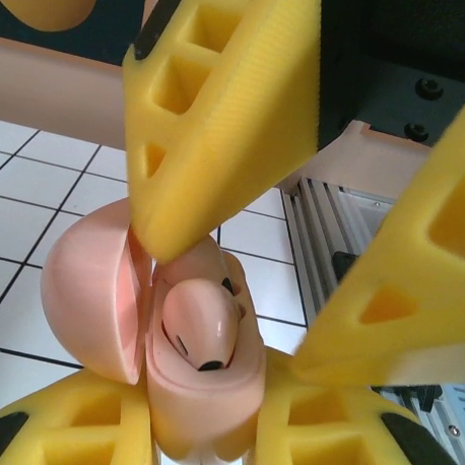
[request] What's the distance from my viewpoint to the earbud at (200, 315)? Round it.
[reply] Depth: 0.07 metres.
